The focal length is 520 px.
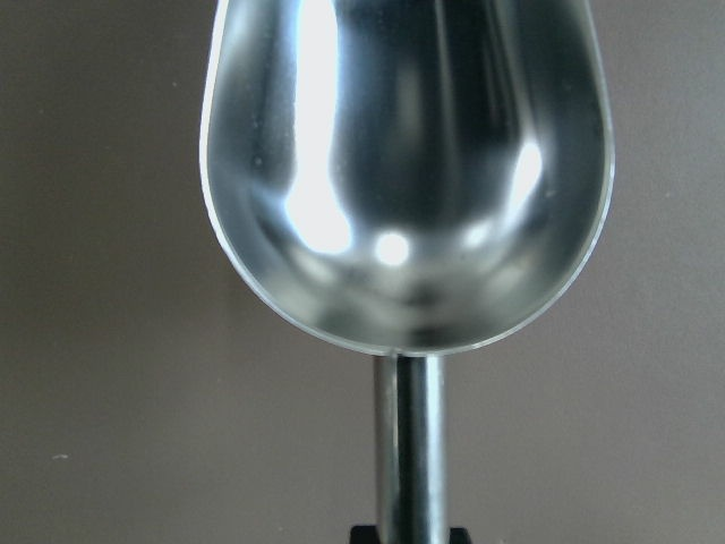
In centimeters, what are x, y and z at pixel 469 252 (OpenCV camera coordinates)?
(2.7, -0.5, 13.4)

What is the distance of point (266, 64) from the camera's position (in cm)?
13.4

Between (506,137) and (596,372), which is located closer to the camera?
(506,137)

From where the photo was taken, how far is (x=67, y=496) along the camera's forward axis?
223mm

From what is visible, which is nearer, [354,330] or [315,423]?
[354,330]

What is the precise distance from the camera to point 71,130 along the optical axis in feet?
0.667

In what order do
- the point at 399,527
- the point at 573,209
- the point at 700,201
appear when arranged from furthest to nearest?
the point at 700,201
the point at 573,209
the point at 399,527

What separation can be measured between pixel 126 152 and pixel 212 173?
8.9 centimetres

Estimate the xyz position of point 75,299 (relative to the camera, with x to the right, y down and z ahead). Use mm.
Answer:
(-117, 12, 212)

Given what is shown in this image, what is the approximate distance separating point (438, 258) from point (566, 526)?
16.2 centimetres

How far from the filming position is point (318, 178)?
134 mm

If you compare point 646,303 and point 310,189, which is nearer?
point 310,189

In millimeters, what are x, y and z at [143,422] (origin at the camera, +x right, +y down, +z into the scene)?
(-92, 63, 219)

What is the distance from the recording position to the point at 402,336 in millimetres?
127

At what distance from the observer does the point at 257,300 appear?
213 mm

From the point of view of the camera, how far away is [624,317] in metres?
0.214

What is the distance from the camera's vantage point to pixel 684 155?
20.5 centimetres

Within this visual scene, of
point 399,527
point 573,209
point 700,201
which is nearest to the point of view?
point 399,527

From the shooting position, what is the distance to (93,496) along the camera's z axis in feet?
0.732

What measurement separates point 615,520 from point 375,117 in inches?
8.00

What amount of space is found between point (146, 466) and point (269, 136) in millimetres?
161

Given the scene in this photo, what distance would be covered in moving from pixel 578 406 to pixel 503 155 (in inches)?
5.14

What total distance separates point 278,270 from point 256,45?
5.8cm
